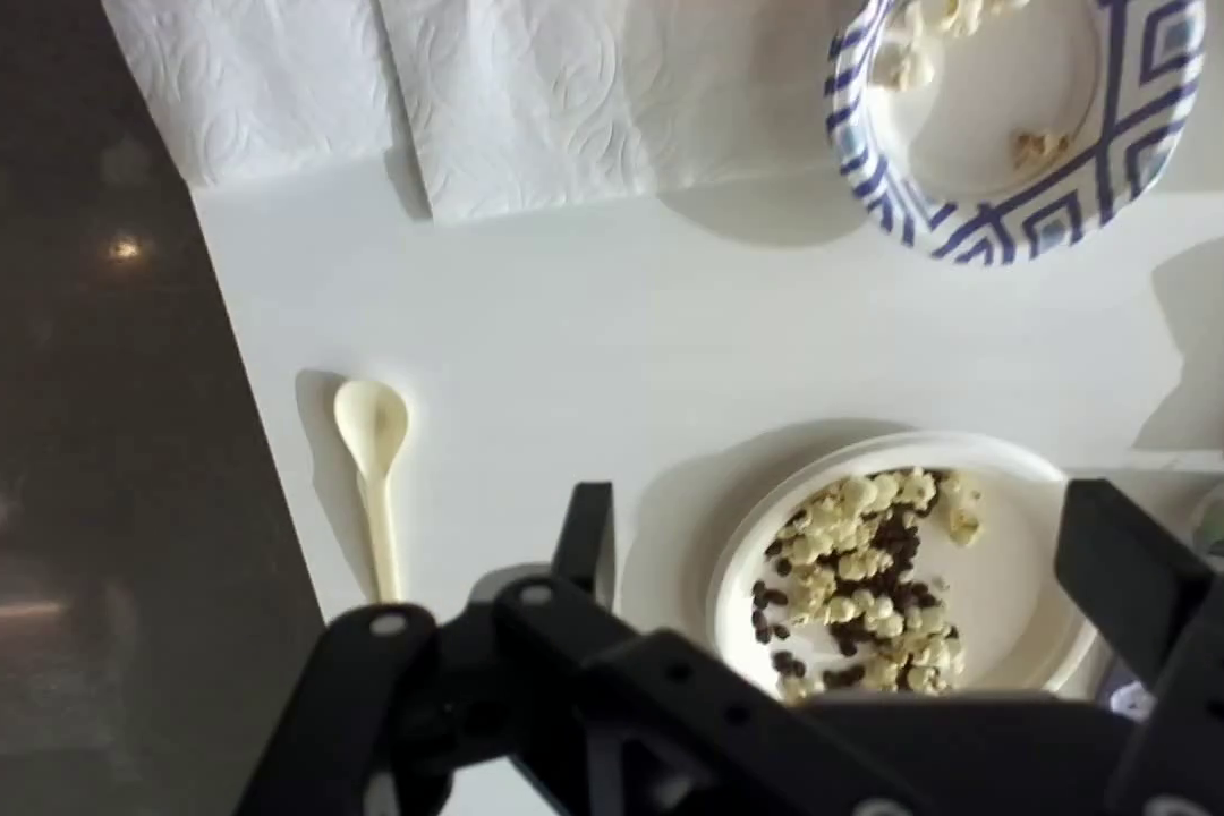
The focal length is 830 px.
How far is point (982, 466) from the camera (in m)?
0.424
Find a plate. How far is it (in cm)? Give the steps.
Location: (1078, 69)
Opposite edges: (829, 132), (1181, 132)
Size in pixels = 1181 − 829 = 352 px
Actual size ≈ 14.2 cm
Distance = focal length × actual size / size in pixels = 830 × 14.2 / 352 = 33.5 cm
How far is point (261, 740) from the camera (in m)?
1.451
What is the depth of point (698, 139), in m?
0.364
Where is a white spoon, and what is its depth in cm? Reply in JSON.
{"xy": [373, 421], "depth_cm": 41.0}
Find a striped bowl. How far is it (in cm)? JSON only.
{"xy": [1002, 228], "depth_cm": 35.6}
